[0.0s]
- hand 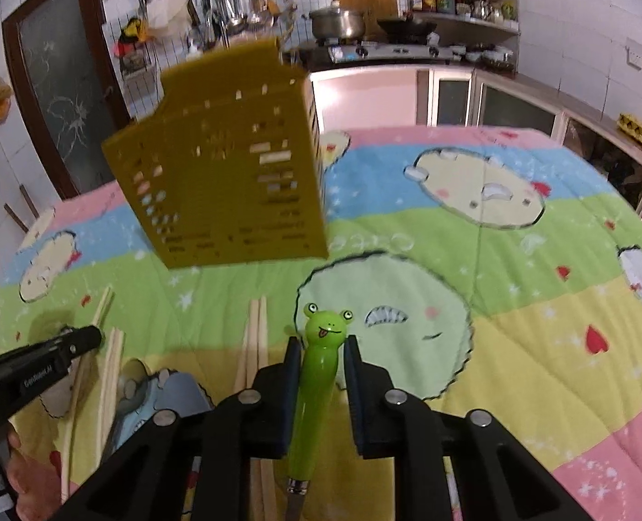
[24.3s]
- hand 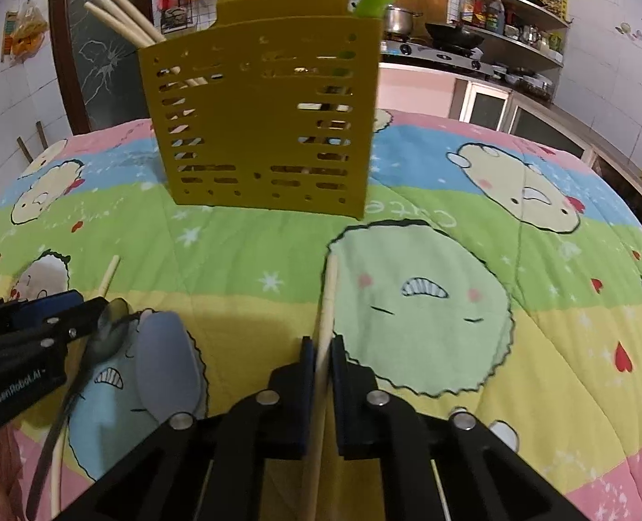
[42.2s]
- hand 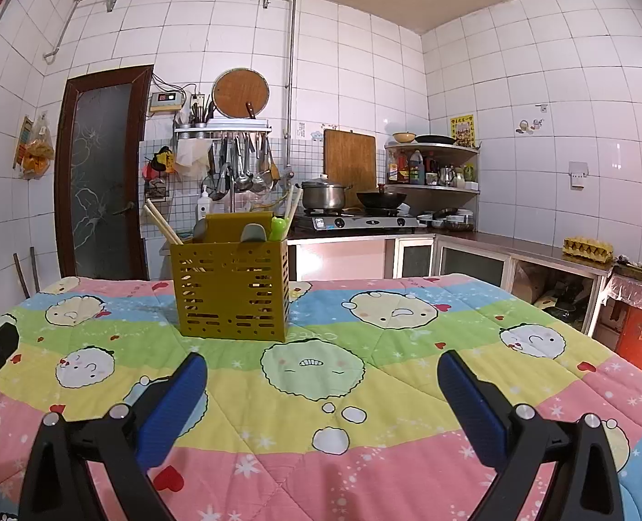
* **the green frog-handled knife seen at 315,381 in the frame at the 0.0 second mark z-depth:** 10.6 cm.
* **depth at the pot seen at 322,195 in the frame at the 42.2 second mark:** 149.9 cm.
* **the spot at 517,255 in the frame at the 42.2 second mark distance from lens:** 116.4 cm.
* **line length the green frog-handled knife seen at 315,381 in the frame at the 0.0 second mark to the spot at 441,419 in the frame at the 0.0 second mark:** 5.5 cm.
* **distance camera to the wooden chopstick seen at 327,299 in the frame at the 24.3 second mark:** 13.9 cm.
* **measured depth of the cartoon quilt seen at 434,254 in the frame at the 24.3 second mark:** 16.4 cm.
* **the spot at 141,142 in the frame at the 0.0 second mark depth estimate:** 14.8 cm.
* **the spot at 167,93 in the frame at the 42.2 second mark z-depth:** 129.9 cm.
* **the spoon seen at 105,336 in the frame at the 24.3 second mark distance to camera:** 11.8 cm.
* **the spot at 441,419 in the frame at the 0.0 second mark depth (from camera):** 6.5 cm.
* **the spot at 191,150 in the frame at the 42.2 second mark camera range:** 135.6 cm.
